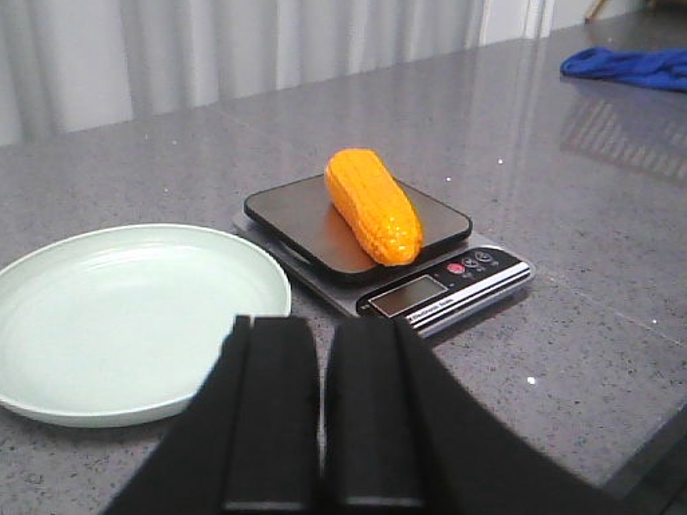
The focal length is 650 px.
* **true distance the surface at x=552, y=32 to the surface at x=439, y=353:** 994 mm
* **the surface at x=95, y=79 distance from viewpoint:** 722 mm
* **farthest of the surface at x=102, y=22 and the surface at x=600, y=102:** the surface at x=600, y=102
